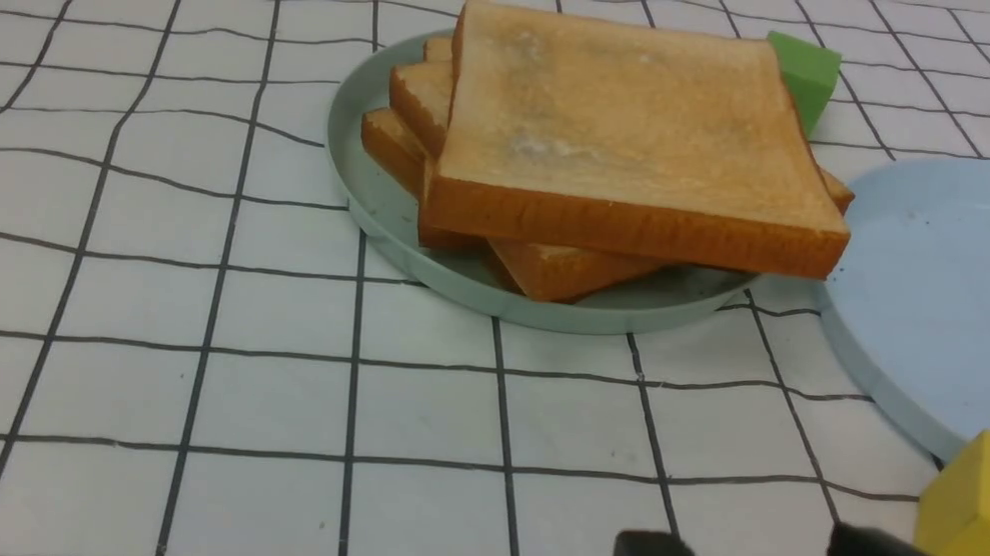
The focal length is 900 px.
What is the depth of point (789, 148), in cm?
31.4
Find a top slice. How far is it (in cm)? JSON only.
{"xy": [628, 148], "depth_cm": 30.2}
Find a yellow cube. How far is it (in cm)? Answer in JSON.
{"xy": [980, 503], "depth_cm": 24.4}
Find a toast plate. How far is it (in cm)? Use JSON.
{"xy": [668, 298], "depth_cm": 33.1}
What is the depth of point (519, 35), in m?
0.351
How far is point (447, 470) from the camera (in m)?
0.275
